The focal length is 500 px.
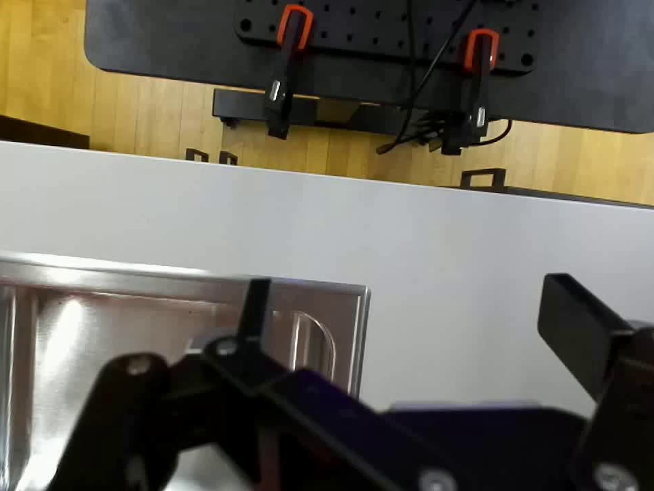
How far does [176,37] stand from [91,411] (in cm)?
48.8

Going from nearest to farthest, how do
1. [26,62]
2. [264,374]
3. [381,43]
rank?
1. [264,374]
2. [381,43]
3. [26,62]

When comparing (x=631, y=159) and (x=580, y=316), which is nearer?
(x=580, y=316)

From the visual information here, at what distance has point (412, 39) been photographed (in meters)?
0.498

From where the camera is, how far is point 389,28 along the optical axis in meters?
0.504

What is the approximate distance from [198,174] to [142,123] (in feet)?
3.226

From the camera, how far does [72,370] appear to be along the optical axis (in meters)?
0.595

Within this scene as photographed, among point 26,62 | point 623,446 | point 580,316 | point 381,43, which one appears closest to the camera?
point 623,446

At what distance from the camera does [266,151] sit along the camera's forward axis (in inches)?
52.60

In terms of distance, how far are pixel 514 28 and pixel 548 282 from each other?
0.443 m

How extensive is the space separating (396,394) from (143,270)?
0.299 metres

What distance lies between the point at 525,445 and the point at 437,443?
0.053 ft

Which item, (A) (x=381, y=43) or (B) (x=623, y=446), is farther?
(A) (x=381, y=43)

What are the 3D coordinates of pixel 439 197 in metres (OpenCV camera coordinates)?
(0.118, -0.050, 0.528)

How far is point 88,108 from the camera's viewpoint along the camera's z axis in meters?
1.366

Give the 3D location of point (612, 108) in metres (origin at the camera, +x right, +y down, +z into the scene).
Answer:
(0.296, -0.142, 0.530)

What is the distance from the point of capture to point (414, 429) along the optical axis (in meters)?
0.088

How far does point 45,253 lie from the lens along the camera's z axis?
507mm

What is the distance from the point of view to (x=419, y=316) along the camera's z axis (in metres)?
0.539

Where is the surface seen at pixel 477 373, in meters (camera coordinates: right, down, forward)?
(0.164, 0.139, 0.549)

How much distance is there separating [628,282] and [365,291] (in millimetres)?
286

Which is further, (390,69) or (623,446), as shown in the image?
(390,69)

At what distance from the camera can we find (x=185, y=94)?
1372 millimetres
